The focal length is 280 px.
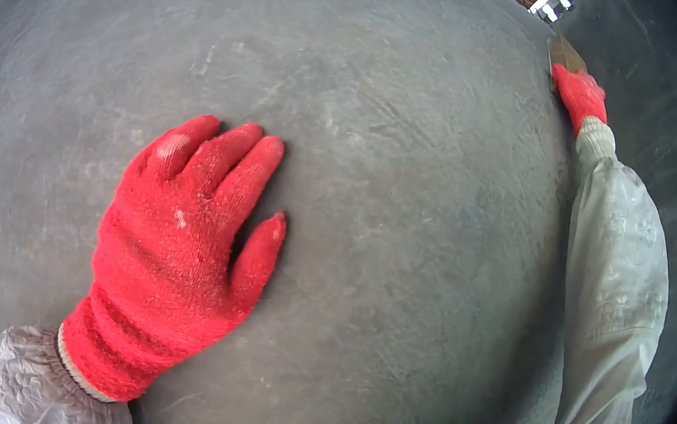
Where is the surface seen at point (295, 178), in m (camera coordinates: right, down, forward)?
(-0.028, -0.022, 0.181)

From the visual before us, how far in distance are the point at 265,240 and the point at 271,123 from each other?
8.4cm

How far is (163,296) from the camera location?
0.10m

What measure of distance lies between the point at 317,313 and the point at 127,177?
0.456ft

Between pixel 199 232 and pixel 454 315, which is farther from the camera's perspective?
pixel 454 315

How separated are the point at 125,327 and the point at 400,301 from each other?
16.9 centimetres

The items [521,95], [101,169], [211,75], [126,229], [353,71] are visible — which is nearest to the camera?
[126,229]

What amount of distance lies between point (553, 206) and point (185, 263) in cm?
35.5

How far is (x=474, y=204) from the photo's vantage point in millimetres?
217

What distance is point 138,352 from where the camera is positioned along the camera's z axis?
96 mm

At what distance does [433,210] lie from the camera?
205mm

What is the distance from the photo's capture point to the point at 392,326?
181mm

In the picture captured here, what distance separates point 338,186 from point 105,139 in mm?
177

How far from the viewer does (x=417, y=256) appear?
7.69 inches

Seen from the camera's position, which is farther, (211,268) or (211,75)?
(211,75)

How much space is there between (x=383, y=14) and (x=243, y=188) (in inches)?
9.20

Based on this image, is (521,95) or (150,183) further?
(521,95)

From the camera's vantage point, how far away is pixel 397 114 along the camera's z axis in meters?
0.21

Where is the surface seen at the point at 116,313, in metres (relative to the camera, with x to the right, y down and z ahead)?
(-0.103, 0.051, 0.095)

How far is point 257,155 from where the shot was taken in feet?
0.50

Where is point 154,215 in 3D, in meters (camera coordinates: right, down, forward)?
(-0.087, 0.003, 0.112)

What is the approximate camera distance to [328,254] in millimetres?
178

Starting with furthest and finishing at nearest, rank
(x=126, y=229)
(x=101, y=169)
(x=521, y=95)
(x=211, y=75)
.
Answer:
(x=521, y=95) → (x=211, y=75) → (x=101, y=169) → (x=126, y=229)
